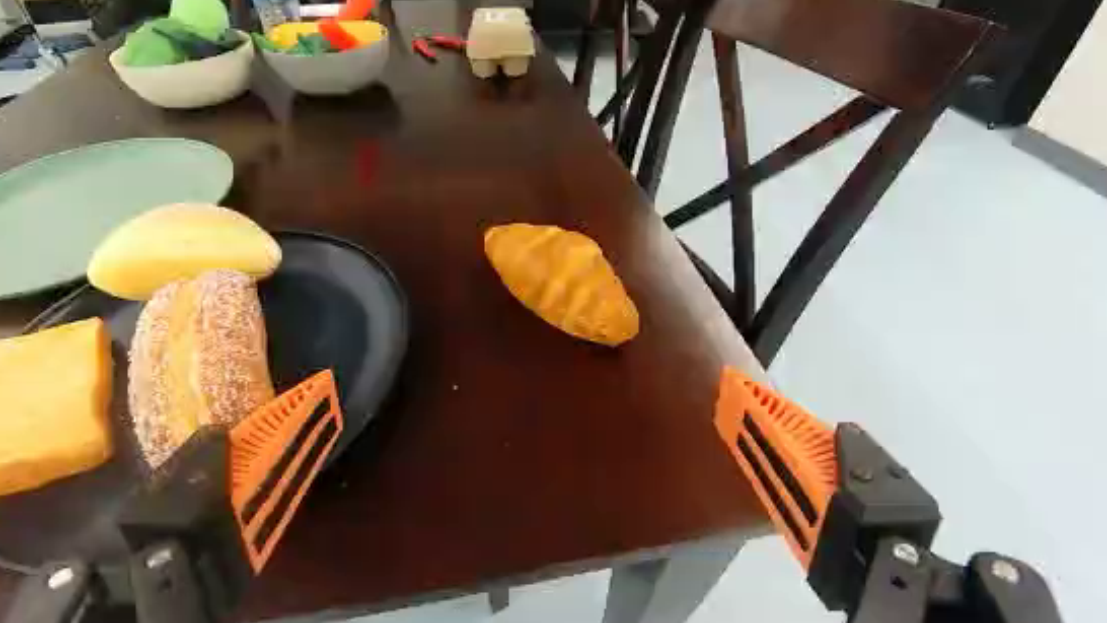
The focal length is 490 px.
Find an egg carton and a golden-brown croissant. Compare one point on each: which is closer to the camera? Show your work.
Egg carton: at (497, 37), depth: about 68.0 cm
Golden-brown croissant: at (562, 285), depth: about 31.7 cm
Comparison: 31.7 < 68.0
Closer to the camera: golden-brown croissant
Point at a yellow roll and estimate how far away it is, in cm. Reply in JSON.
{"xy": [187, 250], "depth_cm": 32.0}
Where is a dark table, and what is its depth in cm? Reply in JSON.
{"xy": [489, 492], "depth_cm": 24.8}
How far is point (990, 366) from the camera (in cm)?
119.5
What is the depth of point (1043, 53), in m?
2.02
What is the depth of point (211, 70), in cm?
59.9
